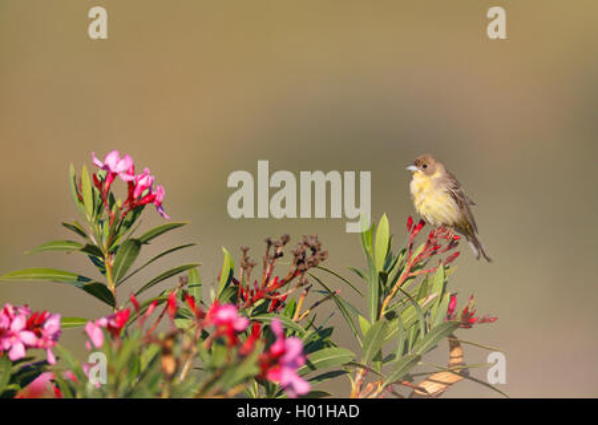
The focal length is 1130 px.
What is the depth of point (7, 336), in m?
1.28
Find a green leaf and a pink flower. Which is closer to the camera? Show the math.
Green leaf: pixel (156, 259), depth ≈ 152.3 cm
Pink flower: pixel (285, 363), depth ≈ 117.2 cm
Depths: 117.2 < 152.3
Closer to the camera: pink flower
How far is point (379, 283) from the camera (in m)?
1.48
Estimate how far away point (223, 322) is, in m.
1.18
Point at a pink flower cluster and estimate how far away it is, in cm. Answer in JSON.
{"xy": [132, 179], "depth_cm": 142.4}
